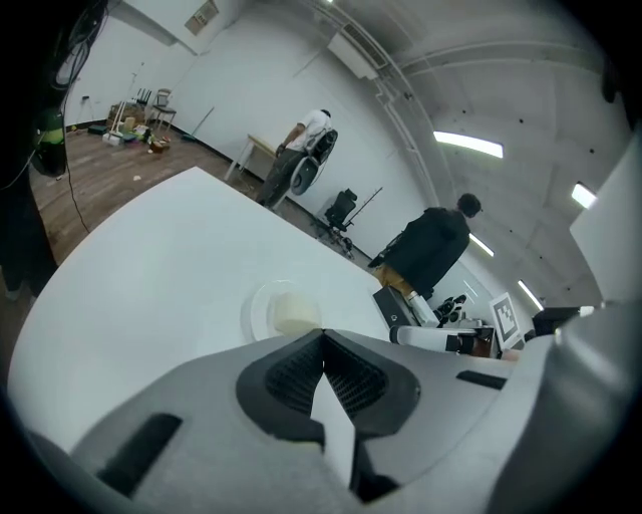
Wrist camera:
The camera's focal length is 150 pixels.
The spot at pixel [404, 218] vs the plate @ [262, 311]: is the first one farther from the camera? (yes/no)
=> Yes.
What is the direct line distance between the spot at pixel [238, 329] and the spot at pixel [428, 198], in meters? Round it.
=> Straight line: 5.32 m.
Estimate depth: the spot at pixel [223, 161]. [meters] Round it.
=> Around 2.30 m.
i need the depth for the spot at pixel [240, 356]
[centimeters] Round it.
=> Depth: 6 cm.
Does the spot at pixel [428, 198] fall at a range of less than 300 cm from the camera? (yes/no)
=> No.
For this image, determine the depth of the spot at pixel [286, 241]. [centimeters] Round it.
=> 40 cm, roughly.
